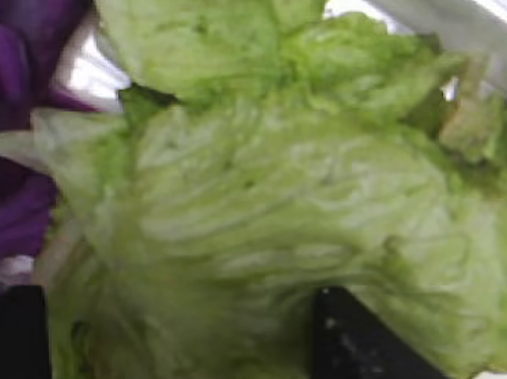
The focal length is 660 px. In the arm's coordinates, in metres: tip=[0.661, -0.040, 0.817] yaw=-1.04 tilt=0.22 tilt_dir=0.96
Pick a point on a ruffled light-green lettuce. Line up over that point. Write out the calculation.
Ruffled light-green lettuce: at (286, 246)
Going straight down, the gripper lands at: (180, 339)
Error right in the picture ≈ 0.018 m
Error up in the picture ≈ 0.019 m
Picture right, in the arm's axes = (cos(yaw), sin(yaw)) = (cos(-1.04), sin(-1.04)) = (0.506, -0.862)
Picture up, in the arm's axes = (-sin(yaw), cos(yaw)) = (0.862, 0.506)
Move = error right × picture right + error up × picture up = 0.018 × (0.506, -0.862) + 0.019 × (0.862, 0.506) = (0.025, -0.006) m
Target = tip + move = (0.661, -0.040) + (0.025, -0.006) = (0.686, -0.046) m
Length of the move = √(0.025² + (-0.006)²) = 0.026 m
Already lined up (within 0.02 m)? 0.026 ≥ 0.02, so no
